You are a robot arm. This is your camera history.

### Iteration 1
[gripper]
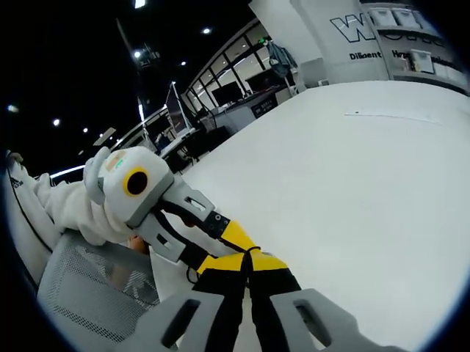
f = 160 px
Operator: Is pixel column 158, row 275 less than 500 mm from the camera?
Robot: yes
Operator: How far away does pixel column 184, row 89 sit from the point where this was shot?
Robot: about 4566 mm
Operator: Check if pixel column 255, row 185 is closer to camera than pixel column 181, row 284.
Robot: no
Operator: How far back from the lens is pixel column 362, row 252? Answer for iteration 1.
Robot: about 103 mm
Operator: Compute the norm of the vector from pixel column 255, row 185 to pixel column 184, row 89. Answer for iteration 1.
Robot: about 5731 mm

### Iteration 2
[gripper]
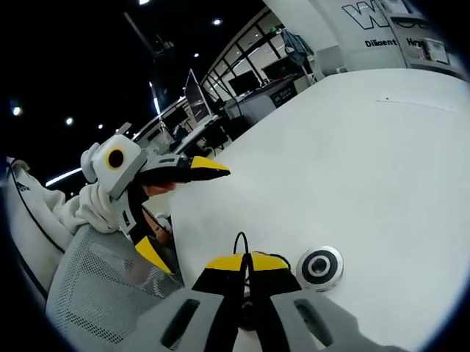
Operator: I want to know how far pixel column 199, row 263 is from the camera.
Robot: about 206 mm
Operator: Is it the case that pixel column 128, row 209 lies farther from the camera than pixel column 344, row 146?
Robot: no
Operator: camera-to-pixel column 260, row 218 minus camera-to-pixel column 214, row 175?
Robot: about 29 mm
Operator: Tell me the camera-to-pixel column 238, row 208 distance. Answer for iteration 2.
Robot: about 260 mm
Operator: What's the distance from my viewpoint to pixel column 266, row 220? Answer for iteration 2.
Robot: about 205 mm
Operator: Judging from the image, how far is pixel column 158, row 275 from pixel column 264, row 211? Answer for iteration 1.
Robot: about 212 mm
